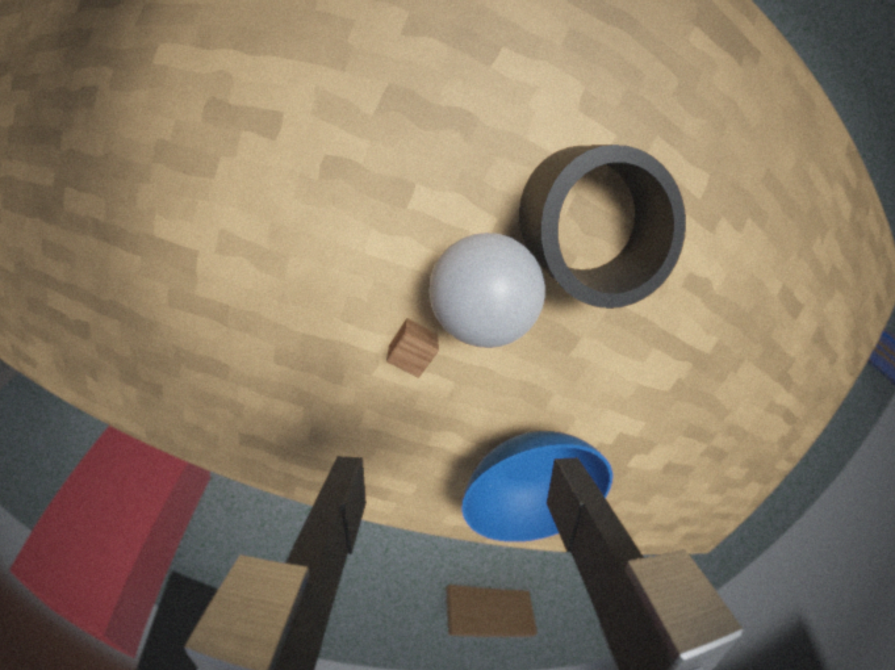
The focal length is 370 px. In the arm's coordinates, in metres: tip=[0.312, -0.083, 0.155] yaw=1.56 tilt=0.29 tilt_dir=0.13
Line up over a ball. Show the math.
Ball: at (486, 290)
Going straight down, the gripper lands at: (442, 329)
Offset right in the image ~ 0.017 m
Offset up in the image ~ 0.052 m
Image right, in the arm's axes = (cos(yaw), sin(yaw)) = (cos(1.56), sin(1.56)) = (0.011, 1.000)
Image up, in the arm's axes = (-sin(yaw), cos(yaw)) = (-1.000, 0.011)
Move = offset right * image right + offset up * image up = 0.017 * (0.011, 1.000) + 0.052 * (-1.000, 0.011) = (-0.052, 0.018) m
New position = tip + move = (0.312, -0.083) + (-0.052, 0.018) = (0.260, -0.065) m
Length of the move = sqrt((-0.052)**2 + 0.018**2) = 0.055 m
Lined up already (within 0.02 m)? 0.055 >= 0.02, so no
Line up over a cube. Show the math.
Cube: at (413, 348)
Going straight down, the gripper lands at: (442, 329)
Offset right in the image ~ -0.020 m
Offset up in the image ~ -0.001 m
Image right, in the arm's axes = (cos(yaw), sin(yaw)) = (cos(1.56), sin(1.56)) = (0.011, 1.000)
Image up, in the arm's axes = (-sin(yaw), cos(yaw)) = (-1.000, 0.011)
Move = offset right * image right + offset up * image up = -0.020 * (0.011, 1.000) + (-0.001) * (-1.000, 0.011) = (0.001, -0.020) m
New position = tip + move = (0.312, -0.083) + (0.001, -0.020) = (0.313, -0.103) m
Length of the move = sqrt(0.001**2 + (-0.020)**2) = 0.02002 m
Lined up already (within 0.02 m)? 0.02002 >= 0.02, so no
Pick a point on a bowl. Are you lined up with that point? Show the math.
Bowl: at (525, 485)
Going straight down, the gripper lands at: (442, 329)
Offset right in the image ~ 0.084 m
Offset up in the image ~ -0.165 m
Image right, in the arm's axes = (cos(yaw), sin(yaw)) = (cos(1.56), sin(1.56)) = (0.011, 1.000)
Image up, in the arm's axes = (-sin(yaw), cos(yaw)) = (-1.000, 0.011)
Move = offset right * image right + offset up * image up = 0.084 * (0.011, 1.000) + (-0.165) * (-1.000, 0.011) = (0.166, 0.082) m
New position = tip + move = (0.312, -0.083) + (0.166, 0.082) = (0.478, -0.001) m
Length of the move = sqrt(0.166**2 + 0.082**2) = 0.185 m
Lined up (within 0.02 m)? 0.185 >= 0.02, so no
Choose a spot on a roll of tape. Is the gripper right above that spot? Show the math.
Roll of tape: at (645, 238)
Going straight down, the gripper lands at: (442, 329)
Offset right in the image ~ 0.132 m
Offset up in the image ~ 0.077 m
Image right, in the arm's axes = (cos(yaw), sin(yaw)) = (cos(1.56), sin(1.56)) = (0.011, 1.000)
Image up, in the arm's axes = (-sin(yaw), cos(yaw)) = (-1.000, 0.011)
Move = offset right * image right + offset up * image up = 0.132 * (0.011, 1.000) + 0.077 * (-1.000, 0.011) = (-0.076, 0.133) m
New position = tip + move = (0.312, -0.083) + (-0.076, 0.133) = (0.236, 0.050) m
Length of the move = sqrt((-0.076)**2 + 0.133**2) = 0.153 m
Lined up (within 0.02 m)? 0.153 >= 0.02, so no
